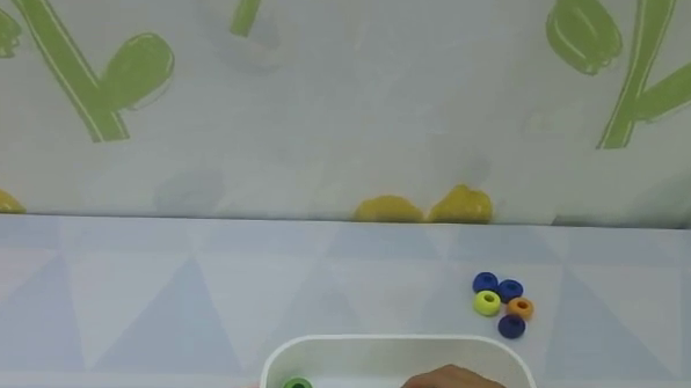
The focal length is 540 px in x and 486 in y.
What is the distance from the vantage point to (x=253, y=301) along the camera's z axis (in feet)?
1.939

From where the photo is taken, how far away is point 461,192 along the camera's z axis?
28.07 inches

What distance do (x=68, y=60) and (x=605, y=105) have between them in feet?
1.881

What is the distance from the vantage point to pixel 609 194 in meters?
0.722

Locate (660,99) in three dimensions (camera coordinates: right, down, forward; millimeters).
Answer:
(356, -117, 632)

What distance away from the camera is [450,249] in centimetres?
67.6

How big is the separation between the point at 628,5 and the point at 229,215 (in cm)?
50.4

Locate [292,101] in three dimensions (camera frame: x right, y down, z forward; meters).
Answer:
(-0.057, -0.109, 0.606)

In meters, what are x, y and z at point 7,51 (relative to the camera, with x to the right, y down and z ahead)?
(-0.329, -0.152, 0.552)

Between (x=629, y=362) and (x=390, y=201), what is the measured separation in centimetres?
34.2

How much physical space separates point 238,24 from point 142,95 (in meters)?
0.138

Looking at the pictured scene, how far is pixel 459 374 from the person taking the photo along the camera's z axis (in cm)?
43.2

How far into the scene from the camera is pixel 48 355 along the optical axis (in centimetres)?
52.0

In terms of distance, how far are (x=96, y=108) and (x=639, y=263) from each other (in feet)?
2.214

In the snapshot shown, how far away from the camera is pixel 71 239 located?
643mm

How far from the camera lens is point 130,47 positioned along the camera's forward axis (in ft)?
1.822

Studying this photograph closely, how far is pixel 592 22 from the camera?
0.564 m

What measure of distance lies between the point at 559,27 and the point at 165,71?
39.7 cm
